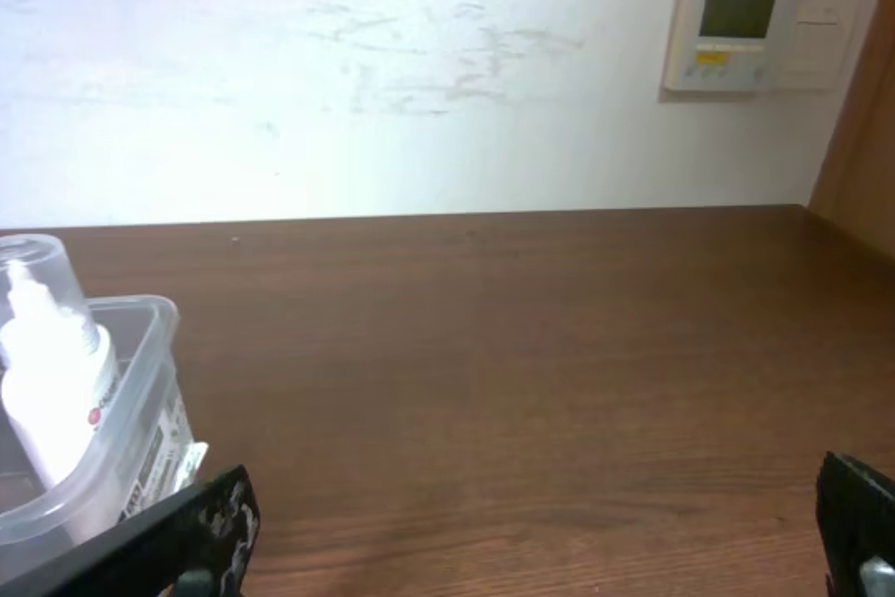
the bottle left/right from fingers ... 0.177 m to the left
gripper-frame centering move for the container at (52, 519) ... 0.142 m to the left, then 0.059 m down
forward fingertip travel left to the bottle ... 0.103 m
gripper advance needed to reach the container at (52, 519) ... 0.048 m
